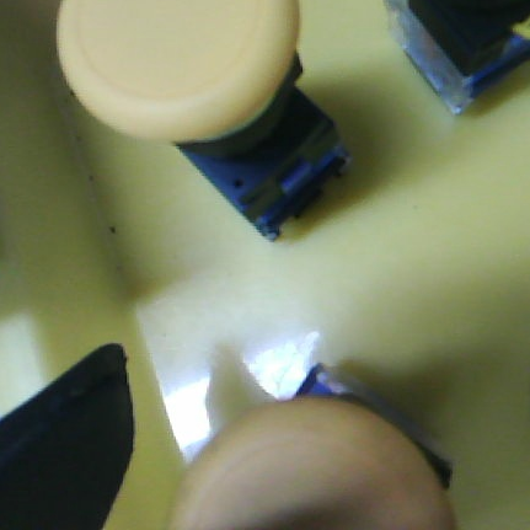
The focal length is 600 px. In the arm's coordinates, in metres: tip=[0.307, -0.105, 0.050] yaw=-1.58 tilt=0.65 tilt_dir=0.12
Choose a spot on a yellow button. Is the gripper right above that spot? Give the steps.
Yellow button: at (178, 28)
Where the gripper would land: (344, 387)
Gap right in the image: about -0.019 m
Gap up in the image: about 0.052 m
Image right, in the arm's axes = (cos(yaw), sin(yaw)) = (cos(-1.58), sin(-1.58)) = (-0.009, -1.000)
Image up, in the arm's axes = (-sin(yaw), cos(yaw)) = (1.000, -0.009)
Move = gap right * image right + gap up * image up = -0.019 * (-0.009, -1.000) + 0.052 * (1.000, -0.009) = (0.052, 0.019) m
Target = tip + move = (0.307, -0.105) + (0.052, 0.019) = (0.359, -0.086) m
Distance to move = sqrt(0.052^2 + 0.019^2) = 0.055 m
Lined up (within 0.02 m)? 0.055 >= 0.02, so no
